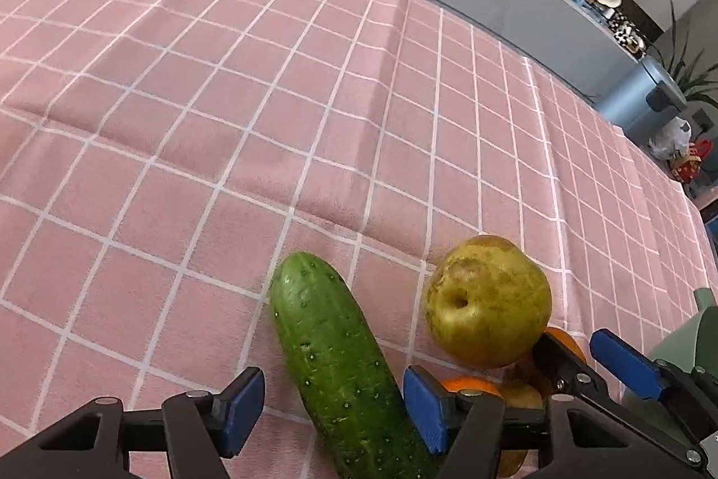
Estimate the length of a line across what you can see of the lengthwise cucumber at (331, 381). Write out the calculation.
Real span ≈ 3.6 cm
Edge pixels: (301, 397), (383, 356)
Apparent span = √((383 - 301)² + (397 - 356)²) = 92 px
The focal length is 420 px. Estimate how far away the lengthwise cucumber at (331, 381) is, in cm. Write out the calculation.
Distance = focal length × real span / apparent span = 420 × 3.6 / 92 = 16.4 cm
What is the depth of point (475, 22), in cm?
131.2
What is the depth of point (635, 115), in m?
1.117
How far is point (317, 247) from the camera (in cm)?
20.8
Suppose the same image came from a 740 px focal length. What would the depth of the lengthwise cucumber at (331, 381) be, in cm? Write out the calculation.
Distance = focal length × real span / apparent span = 740 × 3.6 / 92 = 29.0 cm
